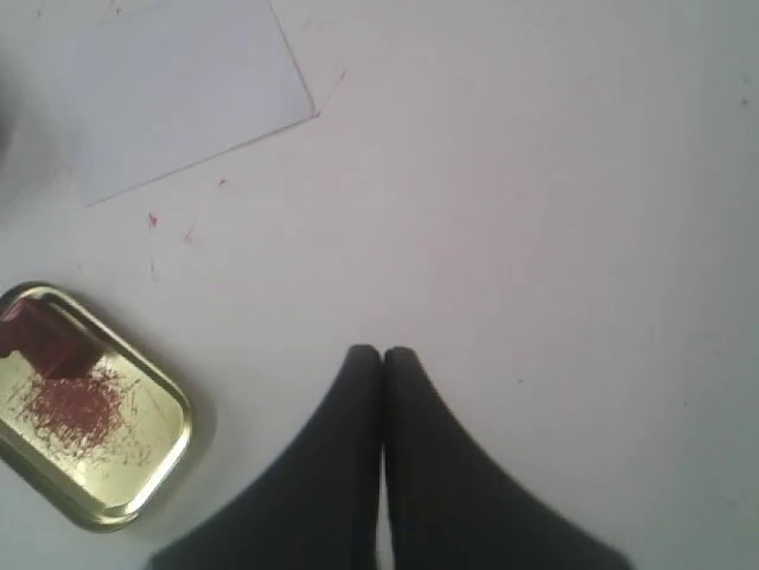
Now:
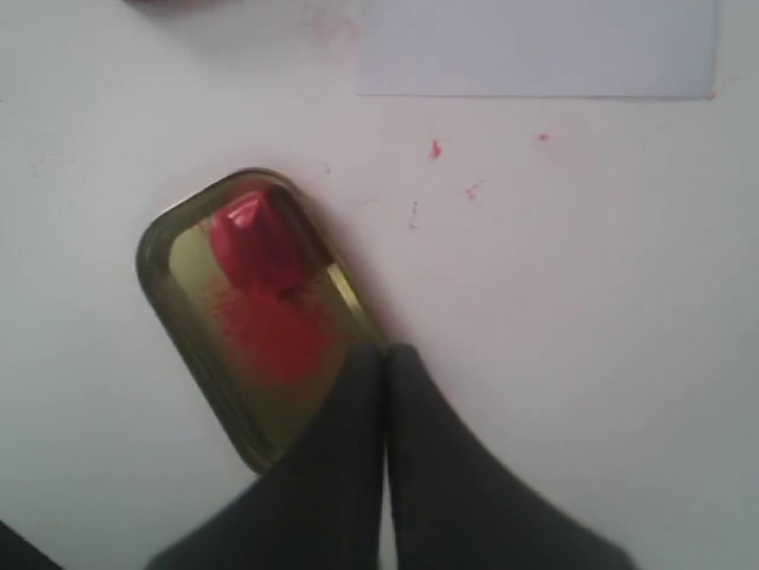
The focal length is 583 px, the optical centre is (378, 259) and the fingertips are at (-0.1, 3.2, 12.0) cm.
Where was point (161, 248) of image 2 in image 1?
out of view
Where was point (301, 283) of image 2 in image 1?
[85, 359]
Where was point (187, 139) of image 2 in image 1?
out of view
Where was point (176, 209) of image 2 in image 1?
out of view
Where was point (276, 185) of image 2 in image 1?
[44, 293]
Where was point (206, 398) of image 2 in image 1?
[38, 490]
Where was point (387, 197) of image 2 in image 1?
[129, 267]
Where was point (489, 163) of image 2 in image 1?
[193, 213]
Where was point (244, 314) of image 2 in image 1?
[47, 404]
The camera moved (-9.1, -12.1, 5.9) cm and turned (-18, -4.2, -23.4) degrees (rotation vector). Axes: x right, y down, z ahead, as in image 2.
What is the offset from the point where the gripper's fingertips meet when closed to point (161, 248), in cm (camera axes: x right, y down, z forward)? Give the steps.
In image 1: out of view, so can't triangulate
Depth ≈ 26.6 cm
Right of the camera = (x − centre x) × depth / focal length = (161 − 378) × 26.6 / 583 = -9.9 cm
Down from the camera = (y − centre y) × depth / focal length = (248 − 259) × 26.6 / 583 = -0.5 cm
Offset = (right, down, depth) − fingertips = (-9.9, -0.5, 26.6) − (-0.1, 3.2, 12.0) = (-9.8, -3.7, 14.6) cm
Is that point where the fingertips would close? no
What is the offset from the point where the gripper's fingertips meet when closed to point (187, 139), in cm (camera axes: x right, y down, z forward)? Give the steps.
In image 1: out of view, so can't triangulate
Depth ≈ 27.1 cm
Right of the camera = (x − centre x) × depth / focal length = (187 − 378) × 27.1 / 583 = -8.9 cm
Down from the camera = (y − centre y) × depth / focal length = (139 − 259) × 27.1 / 583 = -5.6 cm
Offset = (right, down, depth) − fingertips = (-8.9, -5.6, 27.1) − (-0.1, 3.2, 12.0) = (-8.8, -8.8, 15.1) cm
Is that point where the fingertips would close? no
